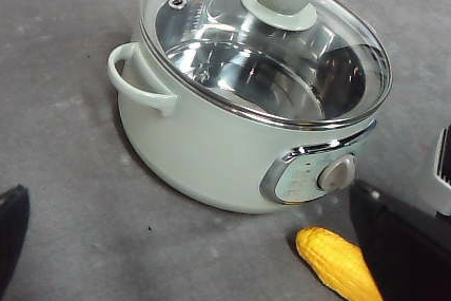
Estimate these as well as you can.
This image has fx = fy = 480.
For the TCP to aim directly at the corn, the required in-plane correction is 0.125 meters to the right and 0.195 meters down.
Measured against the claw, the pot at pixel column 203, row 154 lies right.
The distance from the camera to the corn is 0.399 meters.
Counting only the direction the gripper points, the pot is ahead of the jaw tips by 0.239 meters.
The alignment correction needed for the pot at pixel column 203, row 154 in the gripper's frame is 0.011 meters to the right and 0.107 meters down.
